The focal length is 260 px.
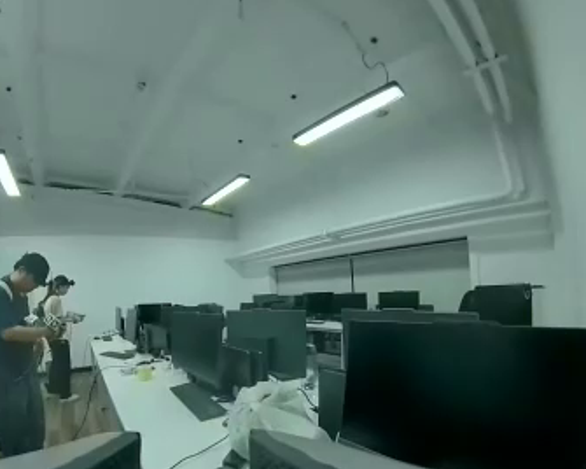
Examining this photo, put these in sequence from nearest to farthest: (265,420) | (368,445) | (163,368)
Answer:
(368,445)
(265,420)
(163,368)

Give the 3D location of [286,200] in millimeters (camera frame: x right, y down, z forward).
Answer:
(-116, -615, 4979)

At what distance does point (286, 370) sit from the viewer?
120.6 cm

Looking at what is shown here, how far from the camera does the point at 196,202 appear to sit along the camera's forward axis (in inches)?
202.01

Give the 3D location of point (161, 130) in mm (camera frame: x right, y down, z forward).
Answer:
(-1651, -1492, 3293)

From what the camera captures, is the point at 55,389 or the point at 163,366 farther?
the point at 55,389

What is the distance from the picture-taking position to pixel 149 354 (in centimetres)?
194.3

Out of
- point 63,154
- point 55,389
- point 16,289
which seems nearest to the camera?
point 16,289

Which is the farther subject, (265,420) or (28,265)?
(28,265)

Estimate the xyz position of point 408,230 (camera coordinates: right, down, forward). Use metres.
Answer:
(1.522, -0.093, 3.663)

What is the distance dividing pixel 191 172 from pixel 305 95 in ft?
7.72

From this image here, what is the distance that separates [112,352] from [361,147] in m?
4.05

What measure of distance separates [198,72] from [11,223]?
3.71 metres

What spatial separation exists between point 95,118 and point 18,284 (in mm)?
2588

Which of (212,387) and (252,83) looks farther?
(252,83)

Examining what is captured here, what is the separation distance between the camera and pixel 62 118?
248.2 cm

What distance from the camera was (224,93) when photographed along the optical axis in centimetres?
293.9

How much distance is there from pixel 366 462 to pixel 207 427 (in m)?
1.03

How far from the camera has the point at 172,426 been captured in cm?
76.8

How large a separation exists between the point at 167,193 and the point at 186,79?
3111 mm

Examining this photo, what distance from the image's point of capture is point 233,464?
22.25 inches

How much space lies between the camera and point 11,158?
265.8cm

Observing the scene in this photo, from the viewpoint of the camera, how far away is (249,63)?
2.60 metres
